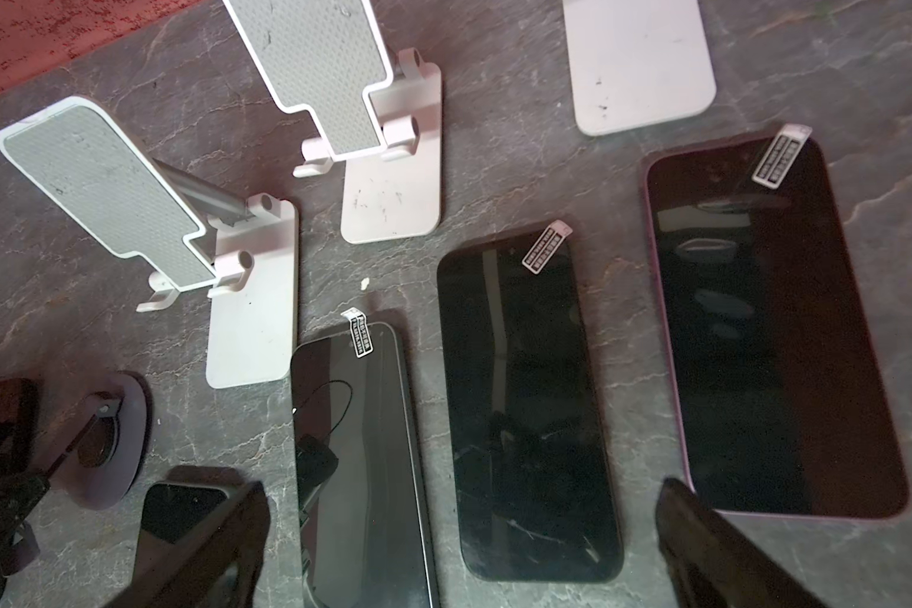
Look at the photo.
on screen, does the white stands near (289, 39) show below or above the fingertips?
above
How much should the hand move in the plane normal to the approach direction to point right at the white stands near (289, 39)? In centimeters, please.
left by 7.3 cm, up by 9.7 cm
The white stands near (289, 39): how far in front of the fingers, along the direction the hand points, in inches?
5.8 in
